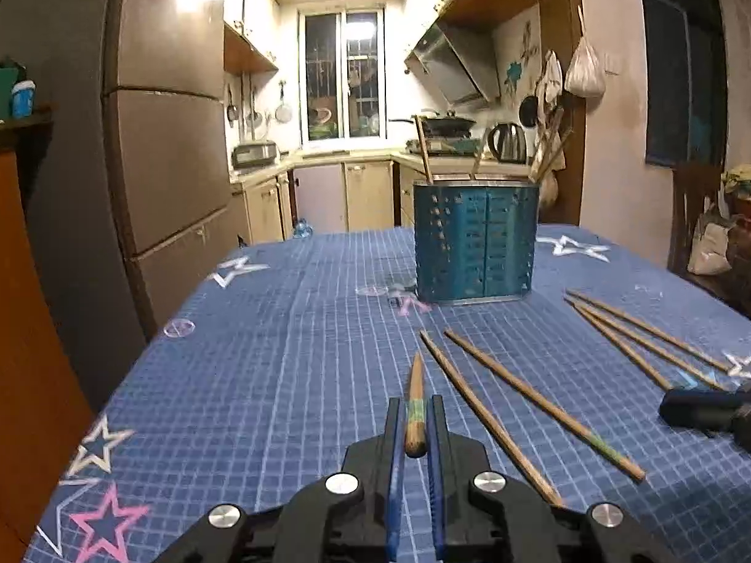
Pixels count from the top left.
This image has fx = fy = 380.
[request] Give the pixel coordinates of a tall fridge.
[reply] <168, 160>
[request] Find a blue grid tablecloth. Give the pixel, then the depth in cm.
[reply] <266, 381>, 31.2 cm
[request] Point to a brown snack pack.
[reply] I don't see a brown snack pack.
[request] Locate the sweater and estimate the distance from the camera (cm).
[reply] I'd need a view that shows the sweater, and this one doesn't.
